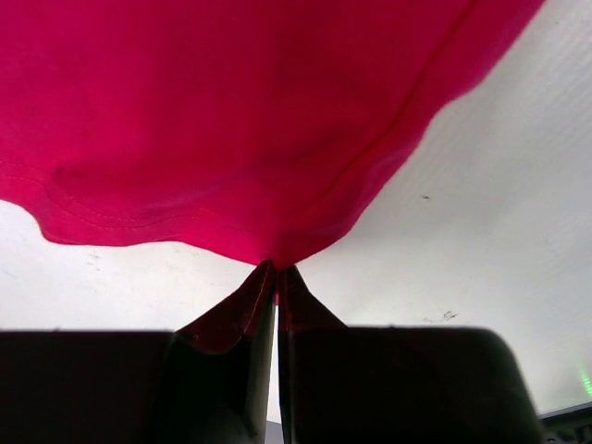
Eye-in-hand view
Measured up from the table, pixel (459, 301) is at 0.00 metres.
